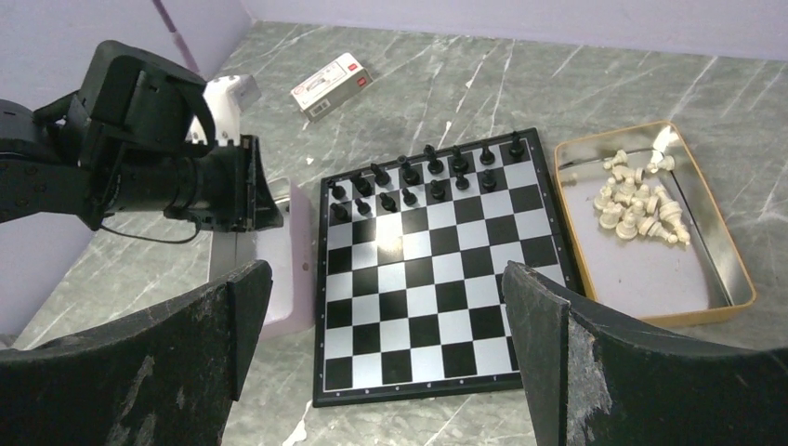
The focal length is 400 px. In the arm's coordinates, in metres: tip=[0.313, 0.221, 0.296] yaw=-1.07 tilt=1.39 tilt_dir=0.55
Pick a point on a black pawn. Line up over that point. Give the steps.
Black pawn: at (436, 164)
Spot straight below the gripper: (480, 378)
Gap right in the picture ~ -0.029 m
Gap up in the picture ~ 0.242 m
Picture right, in the arm's axes = (cos(yaw), sin(yaw)) = (cos(-1.07), sin(-1.07)) = (0.480, -0.877)
Picture up, in the arm's axes = (-sin(yaw), cos(yaw)) = (0.877, 0.480)
Move = gap right * picture right + gap up * picture up = -0.029 * (0.480, -0.877) + 0.242 * (0.877, 0.480) = (0.198, 0.142) m
Goal = tip + move = (0.313, 0.221) + (0.198, 0.142) = (0.511, 0.363) m
Distance to move = sqrt(0.198**2 + 0.142**2) = 0.244 m
Lined up before the move (within 0.02 m)? 0.244 >= 0.02, so no
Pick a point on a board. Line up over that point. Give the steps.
Board: at (414, 336)
Spot straight below the gripper: (480, 378)
Gap right in the picture ~ -0.063 m
Gap up in the picture ~ 0.043 m
Picture right, in the arm's axes = (cos(yaw), sin(yaw)) = (cos(-1.07), sin(-1.07)) = (0.480, -0.877)
Picture up, in the arm's axes = (-sin(yaw), cos(yaw)) = (0.877, 0.480)
Move = gap right * picture right + gap up * picture up = -0.063 * (0.480, -0.877) + 0.043 * (0.877, 0.480) = (0.007, 0.076) m
Goal = tip + move = (0.313, 0.221) + (0.007, 0.076) = (0.320, 0.297) m
Distance to move = sqrt(0.007**2 + 0.076**2) = 0.076 m
Lined up before the move (within 0.02 m)? 0.076 >= 0.02, so no
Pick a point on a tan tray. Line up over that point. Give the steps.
Tan tray: at (676, 285)
Spot straight below the gripper: (480, 378)
Gap right in the picture ~ 0.187 m
Gap up in the picture ~ 0.073 m
Picture right, in the arm's axes = (cos(yaw), sin(yaw)) = (cos(-1.07), sin(-1.07)) = (0.480, -0.877)
Picture up, in the arm's axes = (-sin(yaw), cos(yaw)) = (0.877, 0.480)
Move = gap right * picture right + gap up * picture up = 0.187 * (0.480, -0.877) + 0.073 * (0.877, 0.480) = (0.154, -0.129) m
Goal = tip + move = (0.313, 0.221) + (0.154, -0.129) = (0.467, 0.092) m
Distance to move = sqrt(0.154**2 + (-0.129)**2) = 0.201 m
Lined up before the move (within 0.02 m)? 0.201 >= 0.02, so no
